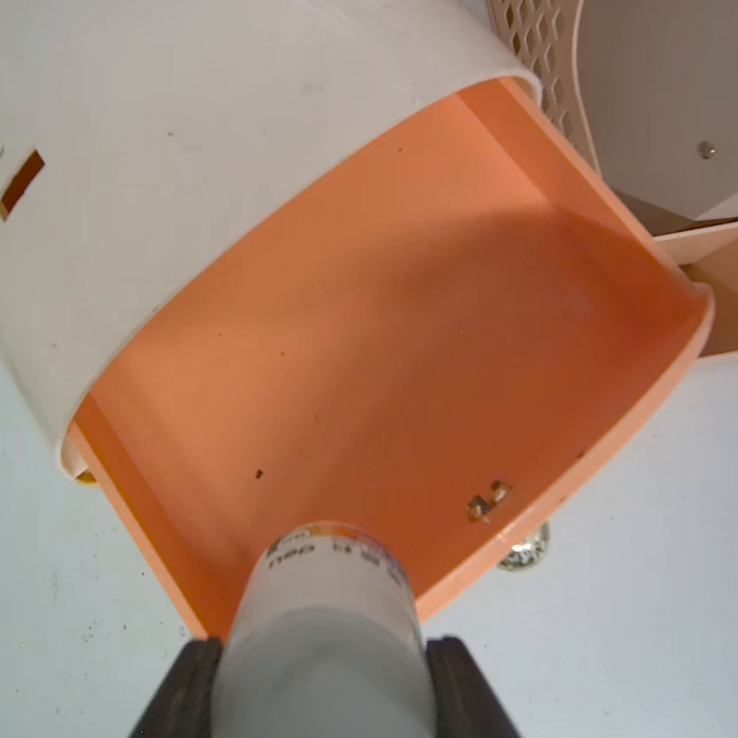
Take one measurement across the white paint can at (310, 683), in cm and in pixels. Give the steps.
Real size ~ 3.0 cm
Edge pixels: (214, 683), (432, 683)
Apparent size = 432 - 214 = 218 px
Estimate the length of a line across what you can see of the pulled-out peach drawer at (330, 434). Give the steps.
Real size ~ 18.7 cm
Edge pixels: (162, 583), (602, 193)
Apparent size = sqrt((602 - 162)**2 + (583 - 193)**2) = 588 px
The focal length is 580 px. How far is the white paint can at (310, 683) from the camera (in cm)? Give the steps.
Depth = focal length * real size / apparent size = 580 * 3.0 / 218 = 8.0 cm
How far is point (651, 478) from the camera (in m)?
0.375
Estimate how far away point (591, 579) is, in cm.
36.5
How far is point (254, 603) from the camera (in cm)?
8.8
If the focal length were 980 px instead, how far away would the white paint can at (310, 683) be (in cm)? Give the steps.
Depth = focal length * real size / apparent size = 980 * 3.0 / 218 = 13.5 cm
